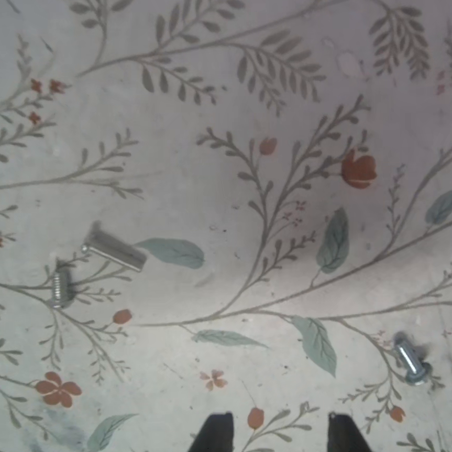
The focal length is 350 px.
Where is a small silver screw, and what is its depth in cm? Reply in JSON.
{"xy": [60, 278], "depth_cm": 13.4}
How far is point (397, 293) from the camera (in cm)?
13.6
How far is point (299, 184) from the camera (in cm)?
12.5
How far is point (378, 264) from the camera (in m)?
0.133
